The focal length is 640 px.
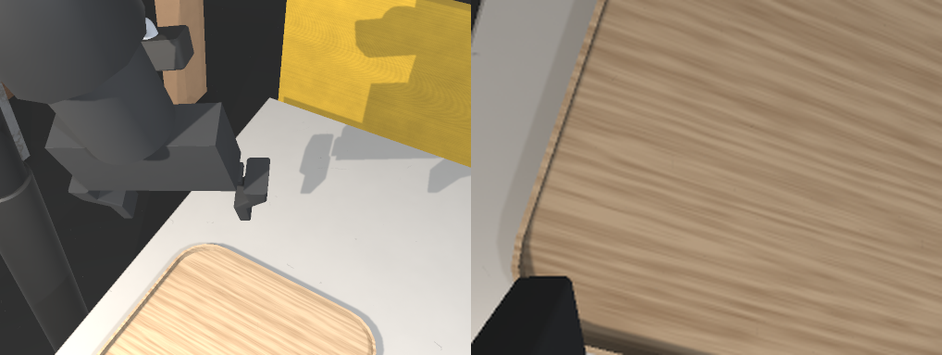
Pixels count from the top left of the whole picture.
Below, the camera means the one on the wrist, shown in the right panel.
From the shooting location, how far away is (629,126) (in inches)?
12.87

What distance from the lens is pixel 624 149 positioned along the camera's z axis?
0.329 metres

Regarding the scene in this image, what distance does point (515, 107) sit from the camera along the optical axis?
1.067 ft

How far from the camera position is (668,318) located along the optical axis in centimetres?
35.1

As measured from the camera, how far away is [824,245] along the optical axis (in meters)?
0.347

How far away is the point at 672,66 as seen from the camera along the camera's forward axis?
321 millimetres

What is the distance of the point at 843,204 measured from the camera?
0.342m

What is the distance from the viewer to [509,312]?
0.334 ft
